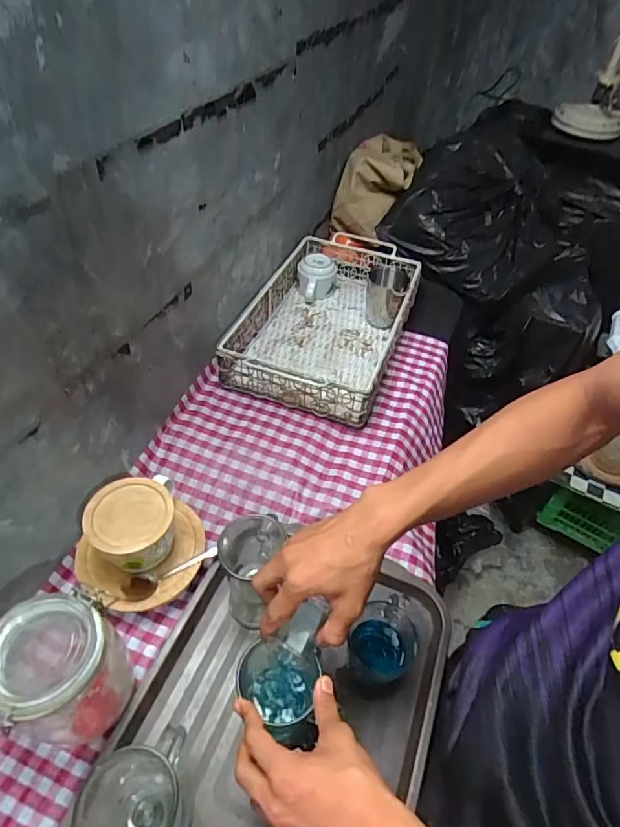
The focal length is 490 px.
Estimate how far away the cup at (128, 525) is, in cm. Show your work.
Opposite edges: (132, 476), (132, 574)
True span ≈ 11.7 cm
Span in pixels = 574 - 476 = 98 px
Depth = focal length * true span / span in pixels = 490 * 11.7 / 98 = 58.5 cm
